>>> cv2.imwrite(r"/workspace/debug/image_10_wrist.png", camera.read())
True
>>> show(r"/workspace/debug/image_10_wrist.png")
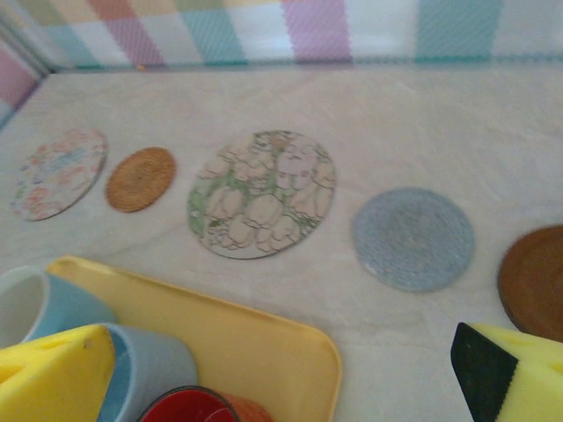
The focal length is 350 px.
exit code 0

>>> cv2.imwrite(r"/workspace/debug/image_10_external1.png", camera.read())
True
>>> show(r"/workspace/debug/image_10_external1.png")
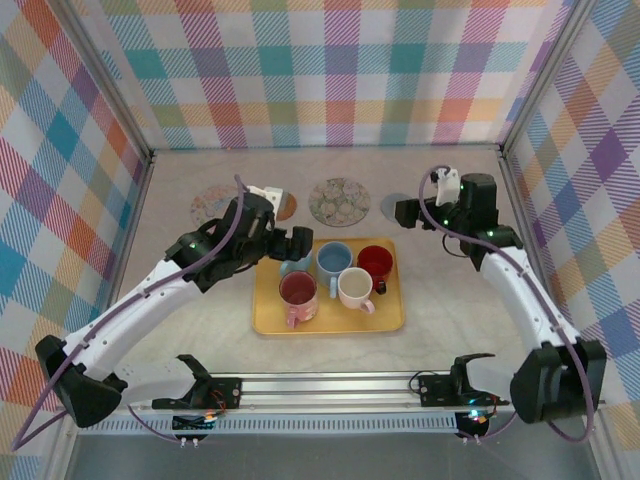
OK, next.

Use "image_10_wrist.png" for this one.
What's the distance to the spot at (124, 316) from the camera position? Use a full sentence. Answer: The spot at (124, 316) is at a depth of 372 millimetres.
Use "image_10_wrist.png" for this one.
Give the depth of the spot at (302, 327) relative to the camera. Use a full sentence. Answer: The distance between the lens and the spot at (302, 327) is 304 millimetres.
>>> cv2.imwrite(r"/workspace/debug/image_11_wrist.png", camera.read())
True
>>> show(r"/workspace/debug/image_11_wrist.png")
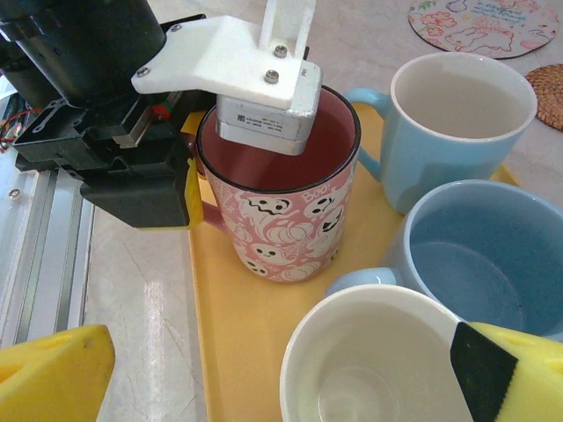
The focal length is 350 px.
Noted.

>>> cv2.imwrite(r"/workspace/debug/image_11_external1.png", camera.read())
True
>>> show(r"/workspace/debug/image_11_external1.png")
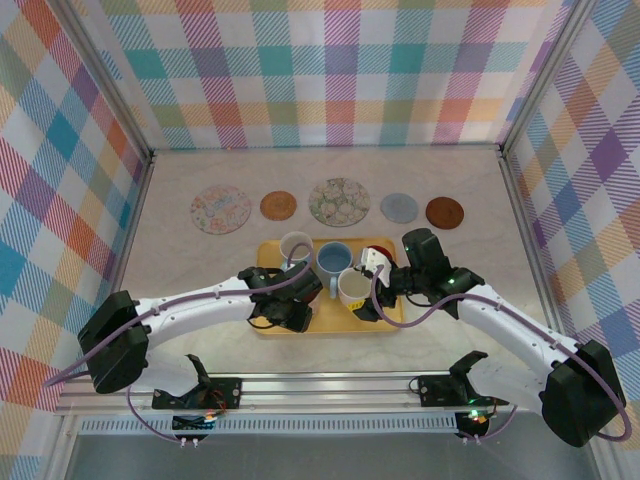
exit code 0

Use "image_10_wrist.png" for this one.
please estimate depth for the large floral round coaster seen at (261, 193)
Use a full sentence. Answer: The image puts the large floral round coaster seen at (261, 193) at a depth of 404 millimetres.
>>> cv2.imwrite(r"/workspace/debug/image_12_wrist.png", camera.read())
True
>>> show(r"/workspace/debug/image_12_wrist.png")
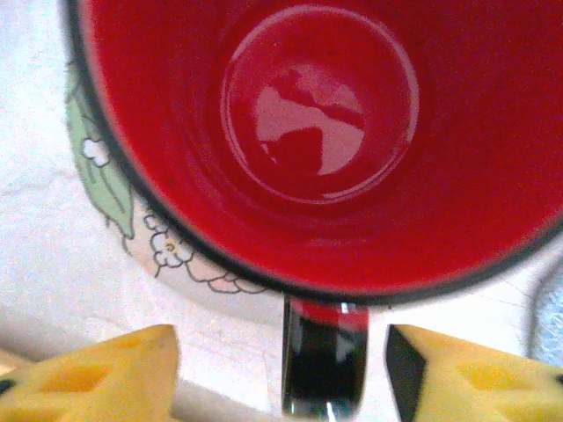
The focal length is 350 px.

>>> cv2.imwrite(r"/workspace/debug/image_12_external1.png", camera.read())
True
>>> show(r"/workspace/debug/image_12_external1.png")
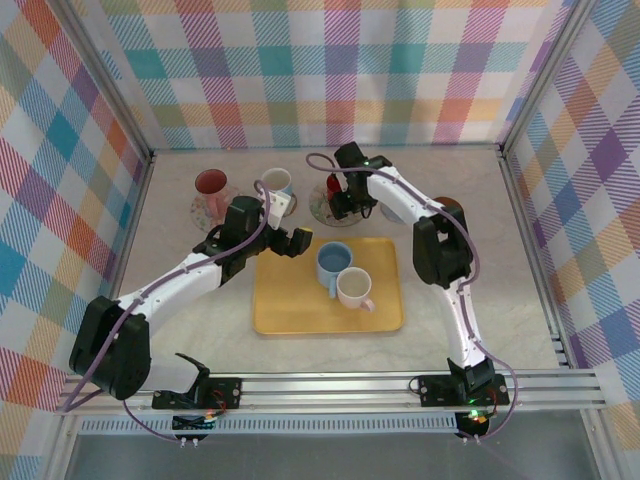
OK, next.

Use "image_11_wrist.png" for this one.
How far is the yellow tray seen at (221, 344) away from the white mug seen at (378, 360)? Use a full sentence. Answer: The distance from the yellow tray seen at (221, 344) to the white mug seen at (378, 360) is 105 millimetres.
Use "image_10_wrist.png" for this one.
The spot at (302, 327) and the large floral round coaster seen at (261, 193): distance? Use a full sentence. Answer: The real-world distance between the spot at (302, 327) and the large floral round coaster seen at (261, 193) is approximately 164 millimetres.
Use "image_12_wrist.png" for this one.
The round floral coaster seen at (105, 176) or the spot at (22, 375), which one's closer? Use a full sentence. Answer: Of the round floral coaster seen at (105, 176) and the spot at (22, 375), the one nearer the lens is the spot at (22, 375).
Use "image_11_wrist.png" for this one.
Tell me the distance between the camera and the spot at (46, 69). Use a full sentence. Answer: The distance from the camera to the spot at (46, 69) comes out to 143 millimetres.
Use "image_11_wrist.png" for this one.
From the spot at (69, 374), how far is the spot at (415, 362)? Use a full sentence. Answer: The Euclidean distance from the spot at (69, 374) to the spot at (415, 362) measures 153 millimetres.
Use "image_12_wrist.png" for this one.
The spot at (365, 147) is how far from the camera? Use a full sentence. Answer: Relative to the camera, the spot at (365, 147) sits at a depth of 133 millimetres.
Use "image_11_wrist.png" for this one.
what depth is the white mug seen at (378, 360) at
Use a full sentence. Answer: The white mug seen at (378, 360) has a depth from the camera of 202 millimetres.
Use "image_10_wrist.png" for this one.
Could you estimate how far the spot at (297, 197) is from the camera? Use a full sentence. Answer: The distance between the lens and the spot at (297, 197) is 387 millimetres.
